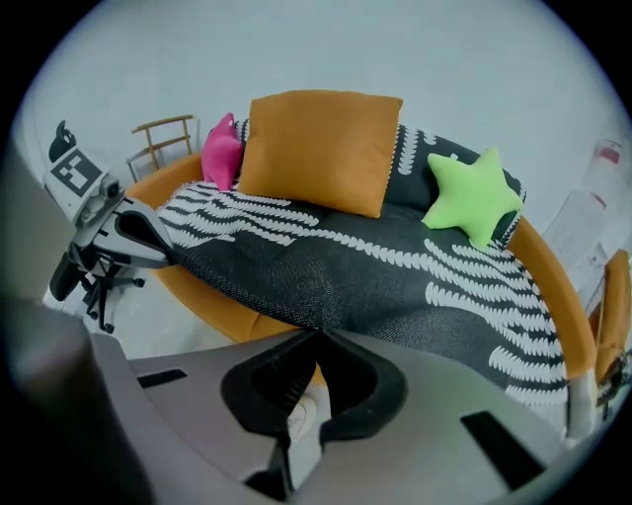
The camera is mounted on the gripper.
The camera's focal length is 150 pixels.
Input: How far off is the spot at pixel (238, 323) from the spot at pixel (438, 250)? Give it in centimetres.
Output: 49.3
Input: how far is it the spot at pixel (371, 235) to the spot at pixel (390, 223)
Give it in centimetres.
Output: 9.6
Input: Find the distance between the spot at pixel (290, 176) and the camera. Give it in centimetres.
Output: 42.8
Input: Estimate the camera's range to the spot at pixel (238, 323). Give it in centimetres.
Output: 24.7
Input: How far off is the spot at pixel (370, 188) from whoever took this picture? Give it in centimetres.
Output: 39.8
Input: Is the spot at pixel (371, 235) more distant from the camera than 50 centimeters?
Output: no
